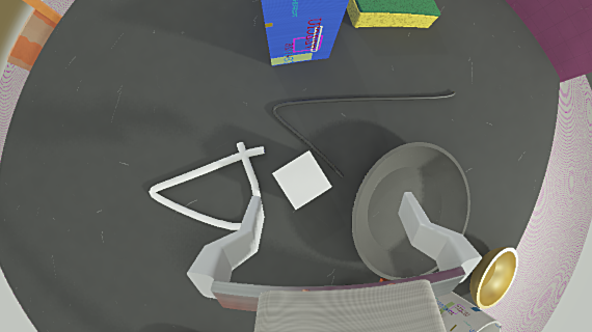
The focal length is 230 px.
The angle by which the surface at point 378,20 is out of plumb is 0 deg.
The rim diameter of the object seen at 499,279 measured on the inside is 8.1 centimeters.
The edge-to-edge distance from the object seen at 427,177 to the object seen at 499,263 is 6.6 centimeters.
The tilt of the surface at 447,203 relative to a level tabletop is 40 deg.
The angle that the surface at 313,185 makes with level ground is 0 deg.
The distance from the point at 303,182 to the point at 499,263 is 31.6 centimeters.
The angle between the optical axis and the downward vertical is 1 deg.
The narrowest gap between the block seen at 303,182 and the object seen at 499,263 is 22.7 centimeters.
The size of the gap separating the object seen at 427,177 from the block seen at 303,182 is 2.5 centimeters.
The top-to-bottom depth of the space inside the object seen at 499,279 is 3.1 centimeters.
